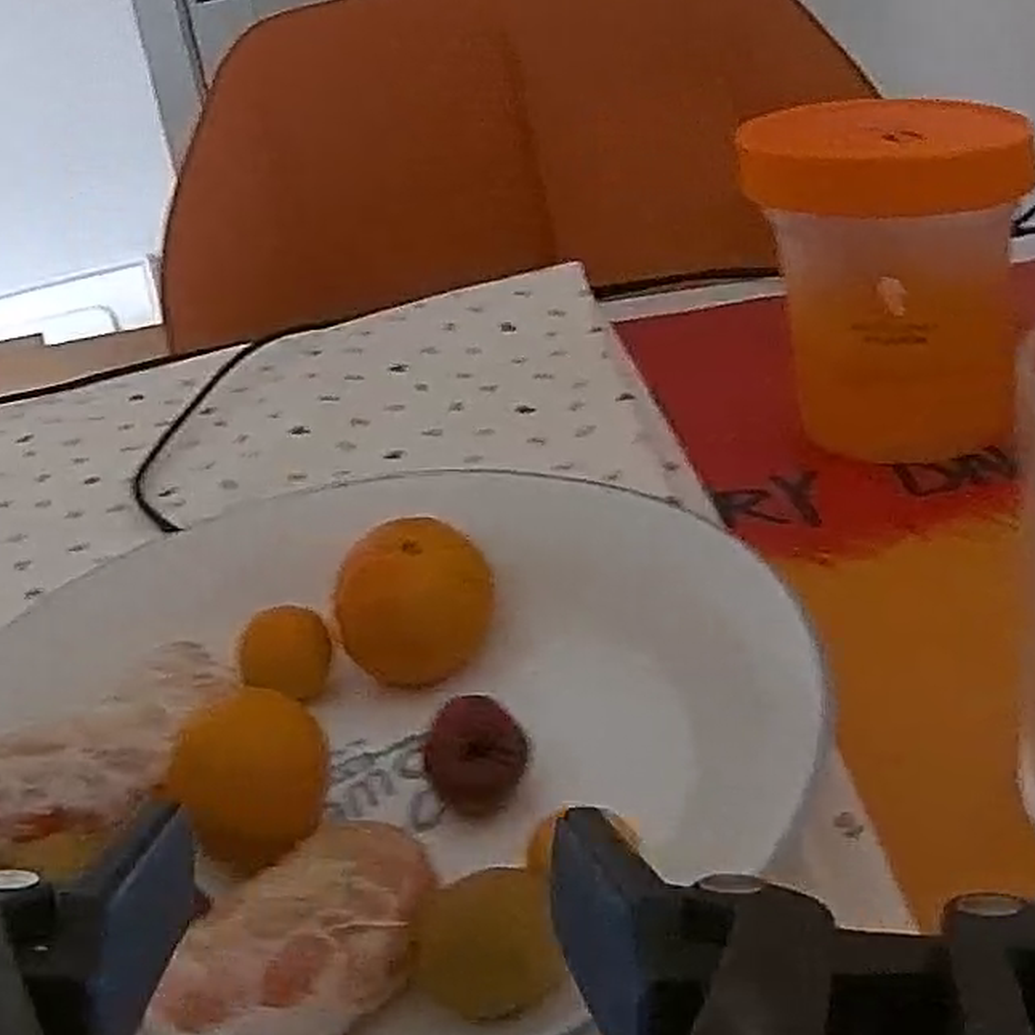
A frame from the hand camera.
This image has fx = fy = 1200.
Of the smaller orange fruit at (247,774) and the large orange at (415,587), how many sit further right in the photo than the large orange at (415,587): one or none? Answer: None.
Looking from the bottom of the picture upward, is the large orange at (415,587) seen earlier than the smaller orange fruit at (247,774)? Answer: No.
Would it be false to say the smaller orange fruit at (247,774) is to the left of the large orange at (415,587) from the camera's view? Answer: No.
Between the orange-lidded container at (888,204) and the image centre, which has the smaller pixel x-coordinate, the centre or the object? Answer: The centre.
